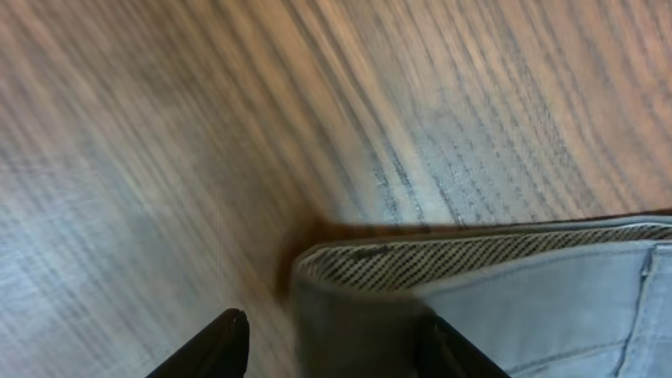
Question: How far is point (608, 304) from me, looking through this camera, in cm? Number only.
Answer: 13.3

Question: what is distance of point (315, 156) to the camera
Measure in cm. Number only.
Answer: 11.1

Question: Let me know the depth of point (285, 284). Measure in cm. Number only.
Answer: 11.5

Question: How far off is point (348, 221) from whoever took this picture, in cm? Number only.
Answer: 11.5

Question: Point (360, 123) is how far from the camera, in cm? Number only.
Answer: 11.1

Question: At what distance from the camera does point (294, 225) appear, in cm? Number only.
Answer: 11.3

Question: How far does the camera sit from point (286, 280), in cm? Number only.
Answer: 11.5

